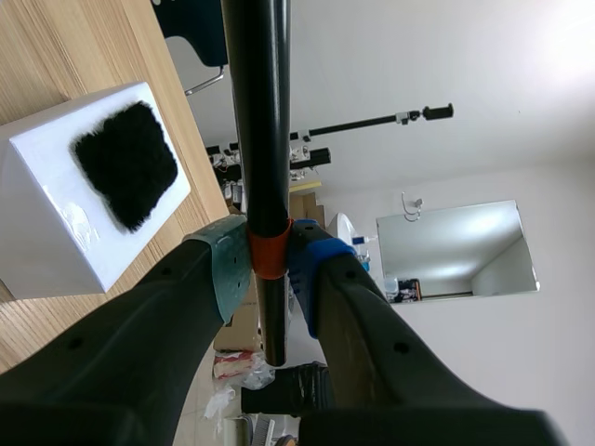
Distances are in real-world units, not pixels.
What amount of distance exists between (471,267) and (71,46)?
275.2cm

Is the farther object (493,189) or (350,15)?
(493,189)

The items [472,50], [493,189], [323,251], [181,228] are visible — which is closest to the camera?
[323,251]

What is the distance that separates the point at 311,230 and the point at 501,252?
111.99 inches

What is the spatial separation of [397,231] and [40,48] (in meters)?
2.567

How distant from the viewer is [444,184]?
8.561 ft

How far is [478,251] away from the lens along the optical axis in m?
2.603

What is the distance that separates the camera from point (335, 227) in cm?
231.2

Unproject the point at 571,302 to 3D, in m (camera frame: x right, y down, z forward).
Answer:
(1.668, 0.508, 2.234)

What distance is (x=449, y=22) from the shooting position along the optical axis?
4.894ft

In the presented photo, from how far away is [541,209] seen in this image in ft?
7.865

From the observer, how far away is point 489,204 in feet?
8.343

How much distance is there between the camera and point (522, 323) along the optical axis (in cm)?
228.4

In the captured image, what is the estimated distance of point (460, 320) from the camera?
2.394 metres

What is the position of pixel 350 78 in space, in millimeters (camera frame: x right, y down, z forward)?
(229, -701, 1782)

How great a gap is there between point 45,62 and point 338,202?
2605mm

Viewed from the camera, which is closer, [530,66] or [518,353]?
[530,66]

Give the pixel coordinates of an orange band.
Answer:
(270,255)
